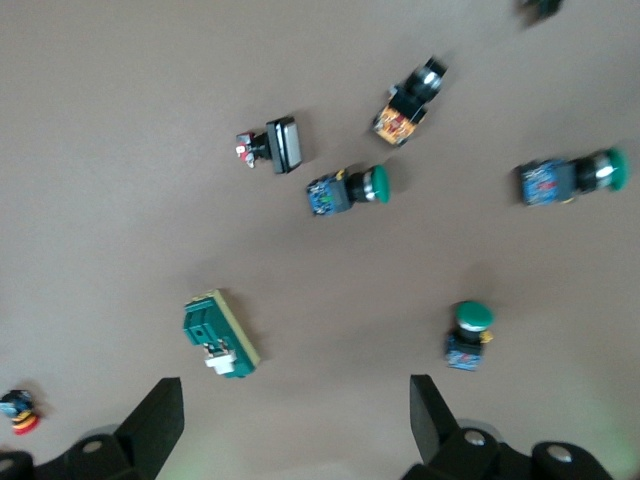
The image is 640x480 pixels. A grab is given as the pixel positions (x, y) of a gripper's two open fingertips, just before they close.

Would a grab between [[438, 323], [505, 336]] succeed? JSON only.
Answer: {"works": true}

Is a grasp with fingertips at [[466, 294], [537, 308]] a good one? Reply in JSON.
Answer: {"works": false, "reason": "slips"}

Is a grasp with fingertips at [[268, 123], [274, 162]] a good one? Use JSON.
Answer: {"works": false, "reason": "finger_hits_object"}

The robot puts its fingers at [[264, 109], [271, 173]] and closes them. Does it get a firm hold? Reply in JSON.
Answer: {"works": true}

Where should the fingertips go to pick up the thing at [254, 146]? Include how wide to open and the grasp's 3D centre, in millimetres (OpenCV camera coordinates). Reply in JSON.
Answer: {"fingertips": [[264, 107], [273, 176]], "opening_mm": 69, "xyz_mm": [-54, -99, 389]}

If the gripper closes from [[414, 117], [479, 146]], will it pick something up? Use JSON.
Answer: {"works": false, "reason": "finger_hits_object"}

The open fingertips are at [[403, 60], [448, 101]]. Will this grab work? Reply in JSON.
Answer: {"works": true}

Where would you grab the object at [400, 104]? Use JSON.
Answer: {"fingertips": [[380, 84], [436, 116]]}

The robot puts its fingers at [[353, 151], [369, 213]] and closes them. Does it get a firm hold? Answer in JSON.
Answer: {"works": true}

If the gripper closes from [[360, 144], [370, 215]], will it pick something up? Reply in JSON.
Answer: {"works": true}

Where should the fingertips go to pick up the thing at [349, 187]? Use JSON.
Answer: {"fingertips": [[341, 158], [357, 211]]}

